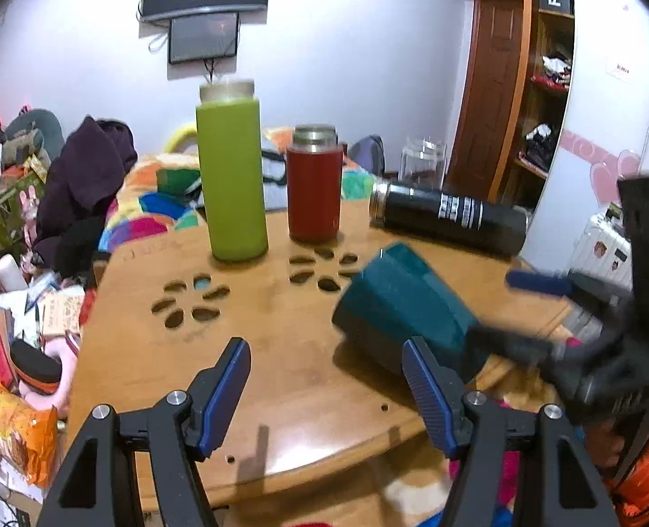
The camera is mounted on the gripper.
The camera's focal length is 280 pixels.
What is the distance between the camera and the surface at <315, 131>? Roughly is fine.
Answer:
~27 centimeters
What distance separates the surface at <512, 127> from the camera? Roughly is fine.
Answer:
~113 centimeters
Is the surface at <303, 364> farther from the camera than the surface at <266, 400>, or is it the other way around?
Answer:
the surface at <303, 364>
